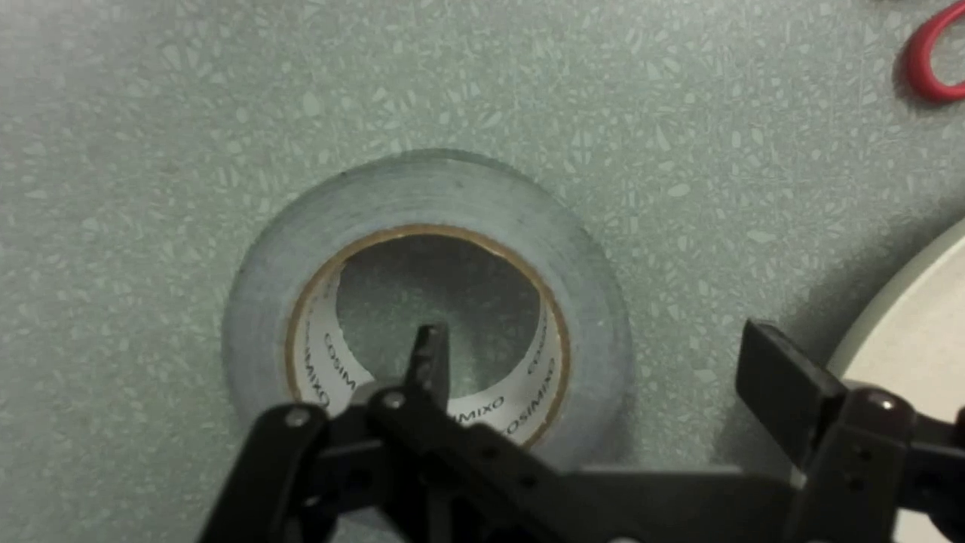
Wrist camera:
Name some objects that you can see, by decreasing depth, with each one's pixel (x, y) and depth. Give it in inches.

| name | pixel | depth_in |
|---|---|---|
| white round plate | [908, 342] | 8.1 |
| red handled scissors | [921, 78] | 7.2 |
| gray duct tape roll | [283, 341] | 6.2 |

